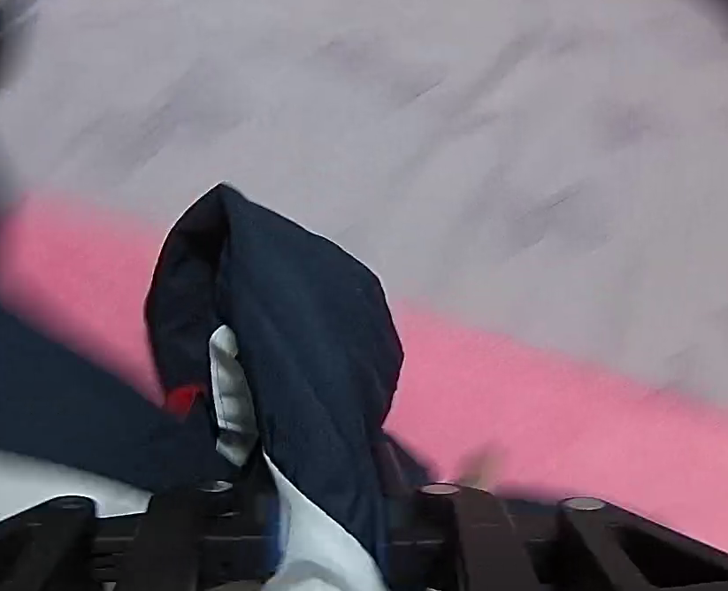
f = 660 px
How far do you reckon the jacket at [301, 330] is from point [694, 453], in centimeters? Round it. approx. 15 cm
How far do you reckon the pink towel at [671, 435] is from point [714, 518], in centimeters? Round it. approx. 3 cm
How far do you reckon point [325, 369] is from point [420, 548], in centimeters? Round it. approx. 4 cm
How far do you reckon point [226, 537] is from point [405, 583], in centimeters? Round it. approx. 3 cm
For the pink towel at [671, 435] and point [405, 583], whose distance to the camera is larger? the pink towel at [671, 435]
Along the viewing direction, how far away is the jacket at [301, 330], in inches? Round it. approx. 4 in
